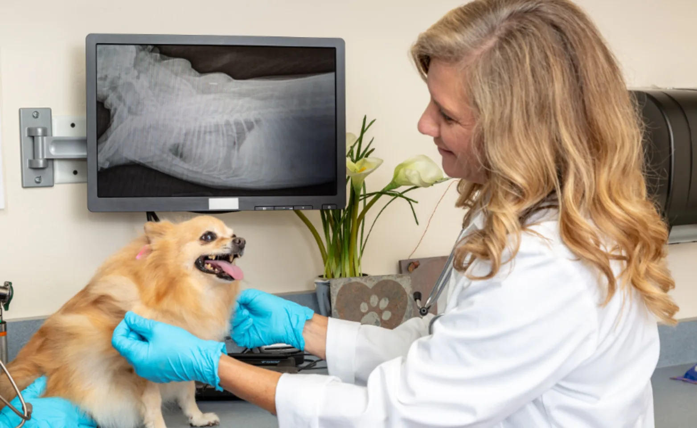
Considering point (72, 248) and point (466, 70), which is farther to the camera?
point (72, 248)

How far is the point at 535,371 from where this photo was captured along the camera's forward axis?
81cm

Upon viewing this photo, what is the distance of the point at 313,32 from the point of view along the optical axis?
173 cm

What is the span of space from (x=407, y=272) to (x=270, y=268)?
40 centimetres

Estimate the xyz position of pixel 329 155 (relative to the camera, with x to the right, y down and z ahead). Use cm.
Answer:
(-5, -15, 160)

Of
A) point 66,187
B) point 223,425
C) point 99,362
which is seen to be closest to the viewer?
point 99,362

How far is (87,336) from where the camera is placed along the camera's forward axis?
3.52 feet

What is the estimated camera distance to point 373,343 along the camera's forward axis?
3.91ft

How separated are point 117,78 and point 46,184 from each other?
30 centimetres

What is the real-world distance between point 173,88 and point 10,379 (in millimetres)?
780

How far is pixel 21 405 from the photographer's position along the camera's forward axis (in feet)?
3.29

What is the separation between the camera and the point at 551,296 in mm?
803

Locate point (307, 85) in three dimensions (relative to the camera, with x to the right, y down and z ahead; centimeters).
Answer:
(-10, -32, 159)

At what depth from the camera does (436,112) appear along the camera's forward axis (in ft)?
3.17

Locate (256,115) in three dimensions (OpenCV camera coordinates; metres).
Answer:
(-0.23, -0.24, 1.57)

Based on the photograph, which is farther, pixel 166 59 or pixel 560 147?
pixel 166 59

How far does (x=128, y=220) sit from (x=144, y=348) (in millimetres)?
644

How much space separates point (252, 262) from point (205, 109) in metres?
0.42

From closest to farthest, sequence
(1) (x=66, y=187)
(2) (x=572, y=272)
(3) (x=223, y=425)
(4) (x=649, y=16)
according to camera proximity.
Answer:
1. (2) (x=572, y=272)
2. (3) (x=223, y=425)
3. (1) (x=66, y=187)
4. (4) (x=649, y=16)

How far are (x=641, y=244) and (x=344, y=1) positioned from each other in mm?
1166

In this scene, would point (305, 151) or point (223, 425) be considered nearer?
point (223, 425)

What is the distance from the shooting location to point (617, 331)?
0.86m

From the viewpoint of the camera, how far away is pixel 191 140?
1521 millimetres
